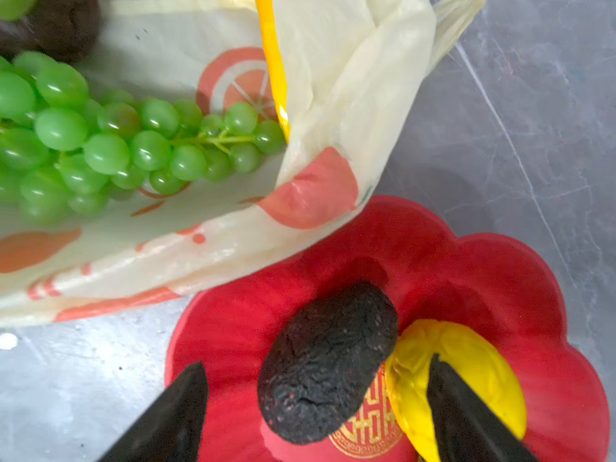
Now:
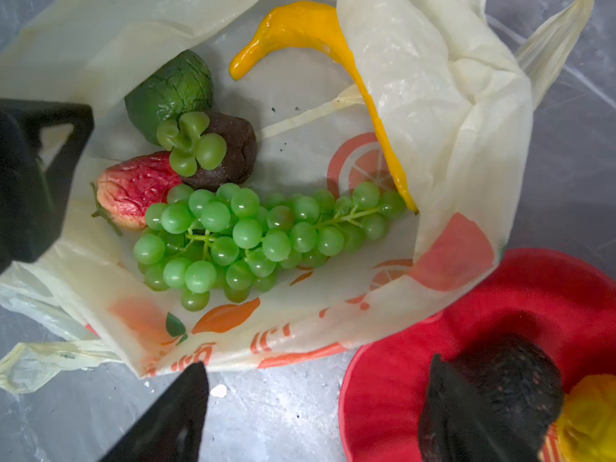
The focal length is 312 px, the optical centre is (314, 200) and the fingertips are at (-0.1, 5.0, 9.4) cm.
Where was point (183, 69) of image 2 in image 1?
out of view
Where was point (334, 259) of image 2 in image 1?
[193, 189]
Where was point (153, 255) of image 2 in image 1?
out of view
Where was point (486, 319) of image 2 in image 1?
[342, 266]
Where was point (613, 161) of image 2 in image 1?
[470, 137]
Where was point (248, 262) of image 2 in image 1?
[60, 170]
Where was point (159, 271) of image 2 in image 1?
out of view
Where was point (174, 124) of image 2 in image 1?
out of view
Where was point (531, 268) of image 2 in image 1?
[390, 219]
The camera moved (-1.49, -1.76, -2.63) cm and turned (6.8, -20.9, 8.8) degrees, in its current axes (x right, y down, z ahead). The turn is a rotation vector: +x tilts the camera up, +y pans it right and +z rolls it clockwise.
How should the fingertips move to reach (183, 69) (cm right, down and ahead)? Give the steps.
Same point in image 1: out of view, so can't triangulate
Estimated depth: about 22.9 cm
Right of the camera: about -9.7 cm
Down from the camera: about -9.1 cm
From the fingertips = (right, down, depth) - fingertips = (-9.7, -9.1, 22.9) - (-0.1, 5.0, 9.4) = (-9.6, -14.1, 13.5) cm
Would the fingertips close on that exact spot? no
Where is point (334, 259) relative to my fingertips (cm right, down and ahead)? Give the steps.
Same point in image 1: (193, 189)
Lens distortion: small, but non-square pixels can throw off triangulation
Estimated depth: about 21.6 cm
Right of the camera: about 1.4 cm
Down from the camera: about 3.8 cm
From the fingertips = (right, down, depth) - fingertips = (1.4, 3.8, 21.6) - (-0.1, 5.0, 9.4) = (1.5, -1.2, 12.2) cm
Would the fingertips close on that exact spot? no
